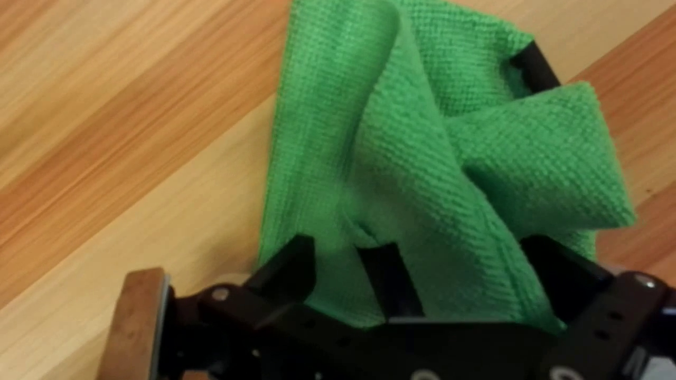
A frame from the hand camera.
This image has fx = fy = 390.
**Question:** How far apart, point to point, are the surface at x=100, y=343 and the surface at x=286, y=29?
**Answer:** 0.152 metres

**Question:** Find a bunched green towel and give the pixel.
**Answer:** x=322, y=132

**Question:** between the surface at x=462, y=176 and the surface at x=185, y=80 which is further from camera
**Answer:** the surface at x=185, y=80

